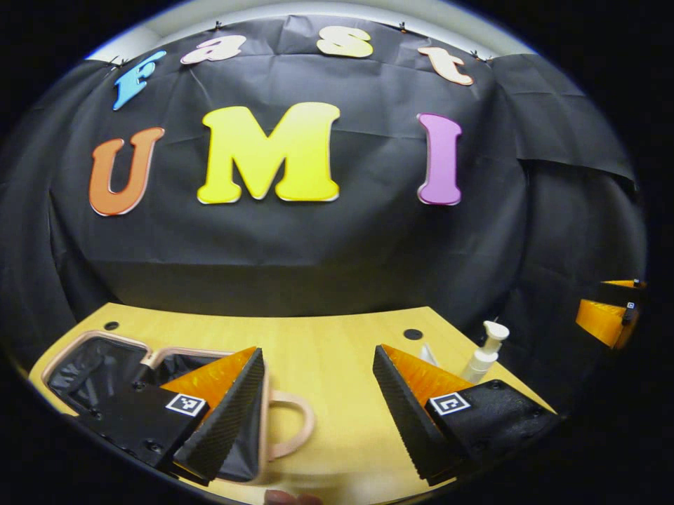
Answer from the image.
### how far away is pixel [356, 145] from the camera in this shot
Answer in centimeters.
The depth is 48.0 cm.

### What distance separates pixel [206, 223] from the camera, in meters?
It's about 0.460 m away.

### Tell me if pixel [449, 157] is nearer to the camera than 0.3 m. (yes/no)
No

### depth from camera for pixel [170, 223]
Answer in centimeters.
It's about 44.0 cm away.

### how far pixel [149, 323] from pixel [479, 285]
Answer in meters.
About 1.029 m apart.

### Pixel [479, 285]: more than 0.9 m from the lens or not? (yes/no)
No

